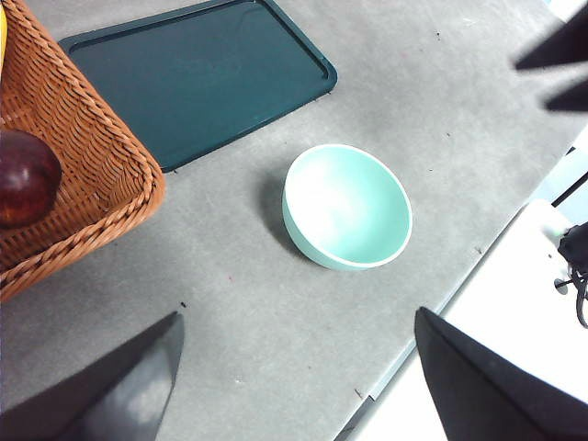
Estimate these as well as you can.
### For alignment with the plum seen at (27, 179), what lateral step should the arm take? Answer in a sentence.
Measured left/right from the fingertips, the plum seen at (27, 179) sits 6.9 inches left.

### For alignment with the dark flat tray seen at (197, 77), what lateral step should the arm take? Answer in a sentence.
Measured left/right from the fingertips, the dark flat tray seen at (197, 77) sits 4.2 inches left.

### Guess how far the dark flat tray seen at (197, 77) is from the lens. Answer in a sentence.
The dark flat tray seen at (197, 77) has a depth from the camera of 17.0 inches.

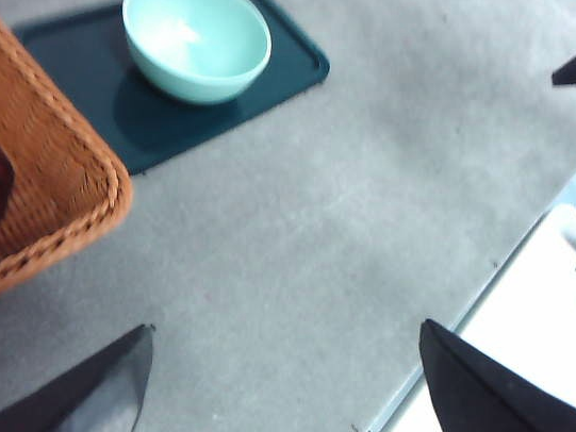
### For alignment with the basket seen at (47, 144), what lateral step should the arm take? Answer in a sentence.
Measured left/right from the fingertips, the basket seen at (47, 144) sits 6.4 inches left.

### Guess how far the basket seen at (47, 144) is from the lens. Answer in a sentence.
The basket seen at (47, 144) has a depth from the camera of 12.8 inches.

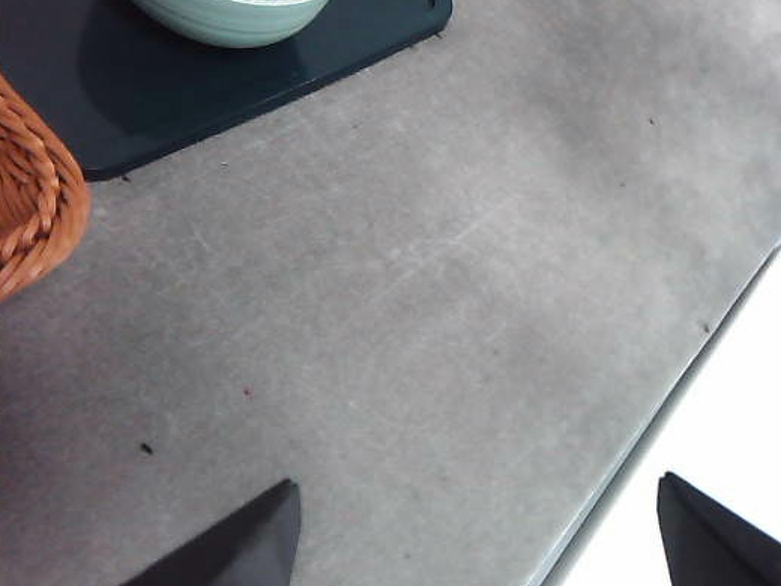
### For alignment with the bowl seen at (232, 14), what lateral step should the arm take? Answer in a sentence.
Measured left/right from the fingertips, the bowl seen at (232, 14) sits 4.4 inches left.

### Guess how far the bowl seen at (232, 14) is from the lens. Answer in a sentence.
The bowl seen at (232, 14) has a depth from the camera of 11.9 inches.

